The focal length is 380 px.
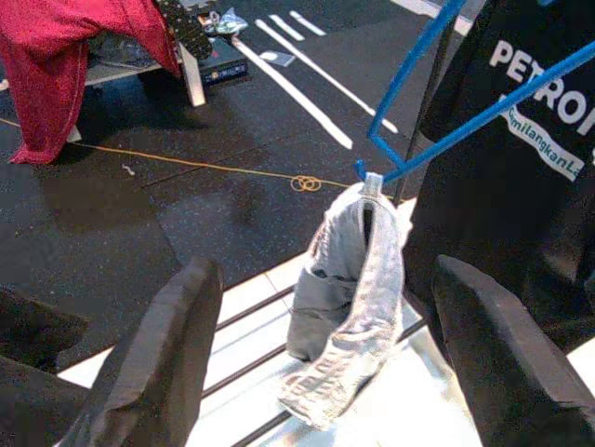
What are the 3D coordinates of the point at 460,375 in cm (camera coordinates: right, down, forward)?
(3.6, 3.4, 8.5)

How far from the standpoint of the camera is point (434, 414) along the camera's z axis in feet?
2.75

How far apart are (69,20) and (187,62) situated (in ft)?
1.29

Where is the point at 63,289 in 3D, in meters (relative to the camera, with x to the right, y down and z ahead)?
(-0.570, 0.157, 0.895)

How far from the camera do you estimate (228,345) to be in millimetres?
870

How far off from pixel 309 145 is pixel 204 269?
1209 millimetres

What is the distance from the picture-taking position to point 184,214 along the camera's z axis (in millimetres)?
1062

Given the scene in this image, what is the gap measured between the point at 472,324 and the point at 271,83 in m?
1.53

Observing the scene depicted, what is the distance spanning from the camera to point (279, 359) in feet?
2.85

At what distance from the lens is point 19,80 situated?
0.97 m

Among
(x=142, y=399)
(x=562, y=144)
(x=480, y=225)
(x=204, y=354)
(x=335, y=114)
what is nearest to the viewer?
(x=142, y=399)

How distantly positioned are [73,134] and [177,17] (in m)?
0.55

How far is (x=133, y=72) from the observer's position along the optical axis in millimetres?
1188

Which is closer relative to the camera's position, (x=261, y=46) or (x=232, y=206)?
(x=232, y=206)

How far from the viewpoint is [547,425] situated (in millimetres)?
61

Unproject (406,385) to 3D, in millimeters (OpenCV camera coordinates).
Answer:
(245, 373, 865)

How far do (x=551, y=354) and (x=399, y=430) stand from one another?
0.87 meters

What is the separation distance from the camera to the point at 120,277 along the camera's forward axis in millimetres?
926

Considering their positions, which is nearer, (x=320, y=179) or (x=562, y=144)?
(x=562, y=144)

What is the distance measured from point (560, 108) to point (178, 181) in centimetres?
97.6

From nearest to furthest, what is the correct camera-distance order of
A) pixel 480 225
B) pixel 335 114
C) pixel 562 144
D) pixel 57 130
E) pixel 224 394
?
pixel 562 144, pixel 480 225, pixel 224 394, pixel 57 130, pixel 335 114

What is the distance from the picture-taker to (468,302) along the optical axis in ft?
0.28
